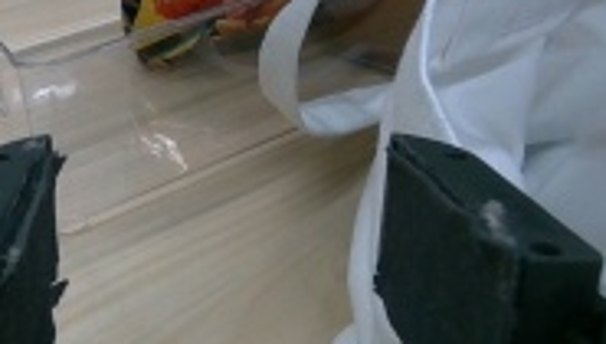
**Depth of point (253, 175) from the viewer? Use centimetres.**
31.8 cm

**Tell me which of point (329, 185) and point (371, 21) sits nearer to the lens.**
point (329, 185)

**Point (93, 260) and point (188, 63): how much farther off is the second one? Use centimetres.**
11.3 cm

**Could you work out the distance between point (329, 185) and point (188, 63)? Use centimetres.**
11.5 cm

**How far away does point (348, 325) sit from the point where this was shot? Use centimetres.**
26.0 cm

